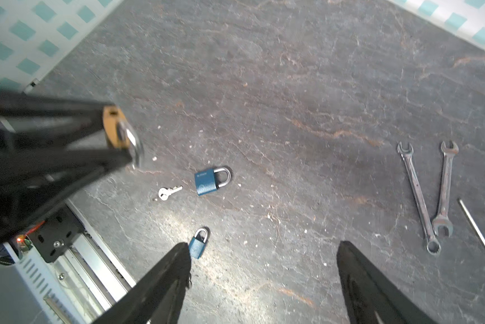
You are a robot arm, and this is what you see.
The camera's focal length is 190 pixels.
Operator: To come at the blue metal padlock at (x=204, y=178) from its side facing away from the gripper, should you approach it from its right or left, in the camera's view?
Robot: left
Operator: Would the small silver key at (x=165, y=192) get closer to the centre if the camera's view shifted left?
Robot: yes
